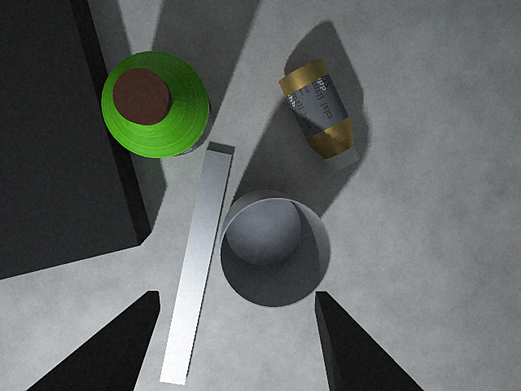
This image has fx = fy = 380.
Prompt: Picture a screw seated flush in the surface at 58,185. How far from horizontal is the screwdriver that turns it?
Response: 90°

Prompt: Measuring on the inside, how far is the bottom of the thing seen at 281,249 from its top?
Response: 9.1 cm

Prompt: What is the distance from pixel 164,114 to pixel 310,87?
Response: 15.0 cm

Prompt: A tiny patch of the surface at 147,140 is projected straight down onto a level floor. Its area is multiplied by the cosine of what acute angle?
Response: 53°

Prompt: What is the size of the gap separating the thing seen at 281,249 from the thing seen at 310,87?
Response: 4.2 cm

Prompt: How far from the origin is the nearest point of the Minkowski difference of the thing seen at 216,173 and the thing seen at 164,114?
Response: 0.6 cm

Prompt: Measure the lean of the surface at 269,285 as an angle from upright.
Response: 2°

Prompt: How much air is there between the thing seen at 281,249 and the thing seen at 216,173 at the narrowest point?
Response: 0.6 cm

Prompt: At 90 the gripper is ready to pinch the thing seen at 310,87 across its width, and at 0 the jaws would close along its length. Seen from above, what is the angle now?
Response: 62°

